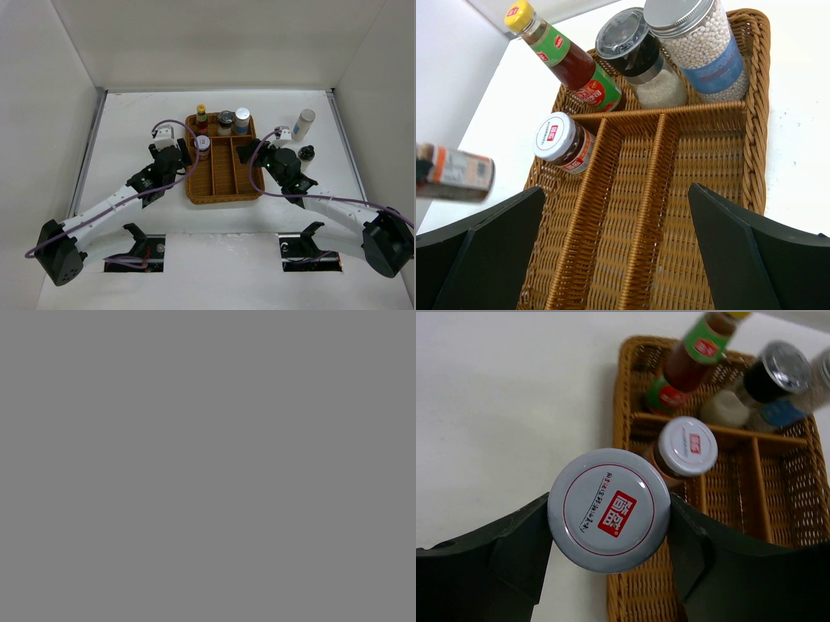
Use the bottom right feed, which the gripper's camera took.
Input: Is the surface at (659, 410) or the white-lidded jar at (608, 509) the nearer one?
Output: The nearer to the camera, of the surface at (659, 410) and the white-lidded jar at (608, 509), is the white-lidded jar at (608, 509).
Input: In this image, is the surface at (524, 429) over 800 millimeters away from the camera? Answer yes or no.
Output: No.
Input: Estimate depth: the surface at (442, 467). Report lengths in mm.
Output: The estimated depth of the surface at (442, 467) from the camera is 293 millimeters.
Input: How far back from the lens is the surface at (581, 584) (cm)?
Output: Along the camera's viewing axis, the surface at (581, 584) is 29.1 centimeters out.
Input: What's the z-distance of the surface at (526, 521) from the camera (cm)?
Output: The range from the camera to the surface at (526, 521) is 9.9 centimeters.
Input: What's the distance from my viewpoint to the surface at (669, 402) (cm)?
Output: In this image, the depth of the surface at (669, 402) is roughly 31.3 centimeters.
